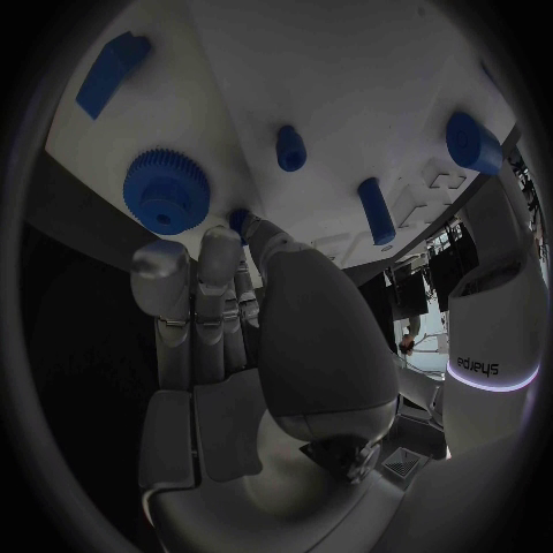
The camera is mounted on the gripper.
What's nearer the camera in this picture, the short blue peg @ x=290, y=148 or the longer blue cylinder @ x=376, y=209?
the short blue peg

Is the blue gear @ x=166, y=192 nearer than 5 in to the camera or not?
yep

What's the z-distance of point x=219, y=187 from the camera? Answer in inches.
~3.9 in

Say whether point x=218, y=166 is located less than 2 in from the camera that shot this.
nope

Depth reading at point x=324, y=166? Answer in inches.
~3.2 in

